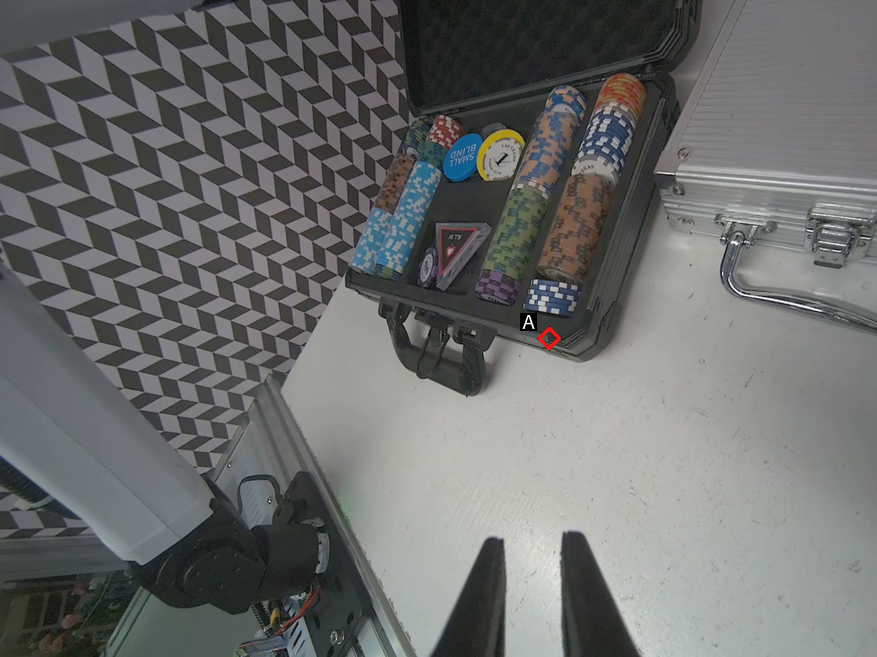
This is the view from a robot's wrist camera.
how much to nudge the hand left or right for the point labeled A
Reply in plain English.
Seen from the wrist camera, the point labeled A is offset from the fingertips by 0.033 metres right.
